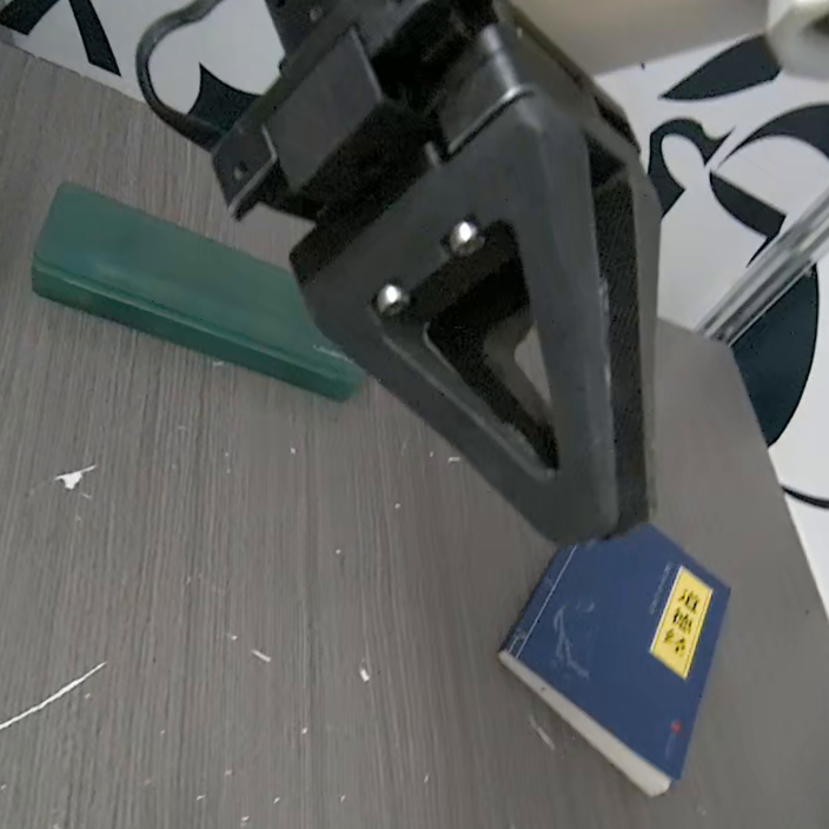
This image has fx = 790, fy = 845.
For a two-finger grasp, how wide is the blue book?
=> 5.2 inches
Tell me the distance between the camera and the blue book.
=> 20.6 inches
